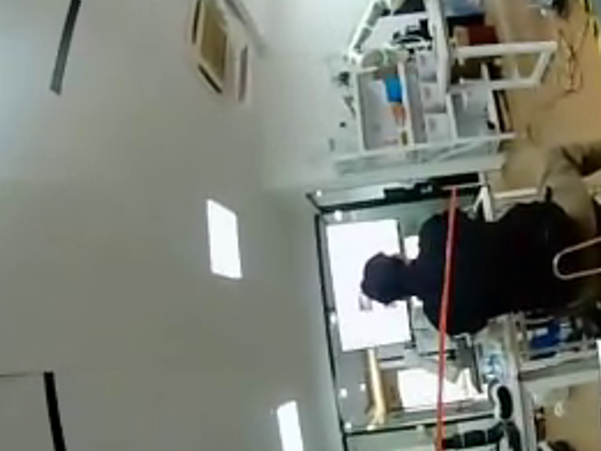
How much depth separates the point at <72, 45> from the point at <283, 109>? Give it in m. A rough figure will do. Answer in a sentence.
Depth-wise, the point at <283, 109> exceeds the point at <72, 45> by 3.0 meters.
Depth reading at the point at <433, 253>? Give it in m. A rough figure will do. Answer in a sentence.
Measured from the camera, the point at <433, 253> is 1.6 meters away.
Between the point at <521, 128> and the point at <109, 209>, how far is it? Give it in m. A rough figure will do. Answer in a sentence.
A string stretched from the point at <109, 209> to the point at <521, 128> would measure 3.3 meters.
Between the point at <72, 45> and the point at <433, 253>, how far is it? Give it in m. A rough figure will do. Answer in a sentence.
In the real scene, the point at <433, 253> and the point at <72, 45> are separated by 2.1 meters, point to point.
